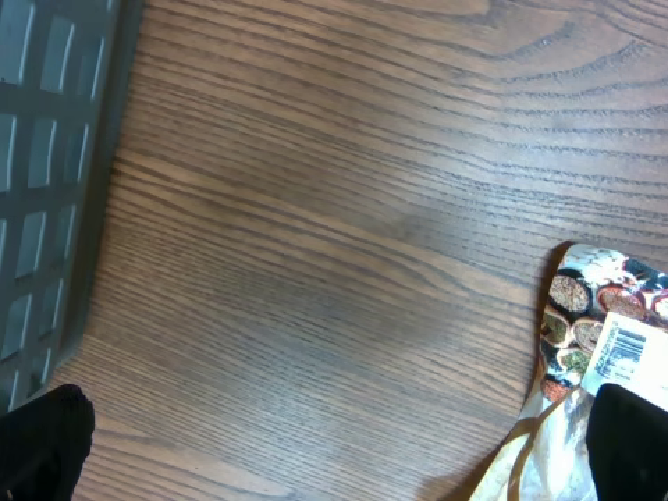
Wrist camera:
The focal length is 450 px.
The distance between the lens and the surface at x=443, y=285 is 0.237m.
The distance between the lens and the surface at x=313, y=362 is 0.252m.
The distance between the lens and the surface at x=658, y=324 is 0.220m.
The distance between the lens and the surface at x=333, y=452 is 0.261m.
